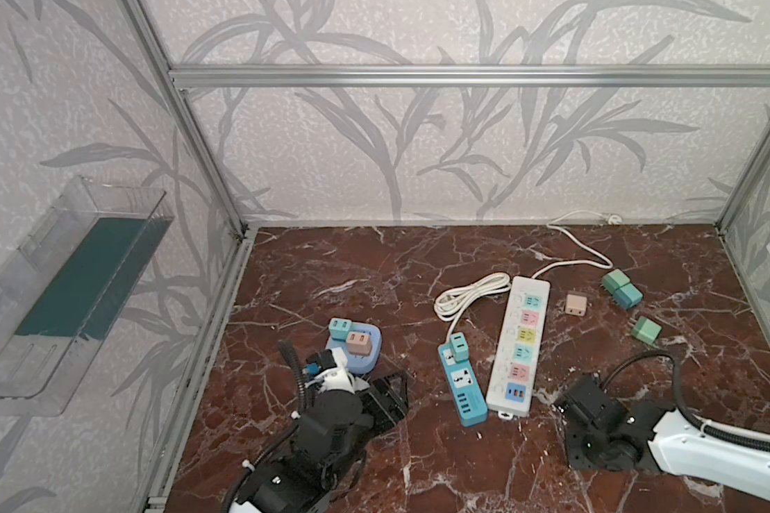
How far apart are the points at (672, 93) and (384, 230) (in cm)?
70.5
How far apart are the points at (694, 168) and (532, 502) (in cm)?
81.9
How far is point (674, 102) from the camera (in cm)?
105.2
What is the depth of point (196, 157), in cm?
108.6
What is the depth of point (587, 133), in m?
1.104
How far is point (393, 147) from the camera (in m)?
1.128
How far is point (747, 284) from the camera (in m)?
1.191
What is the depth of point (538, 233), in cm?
124.1
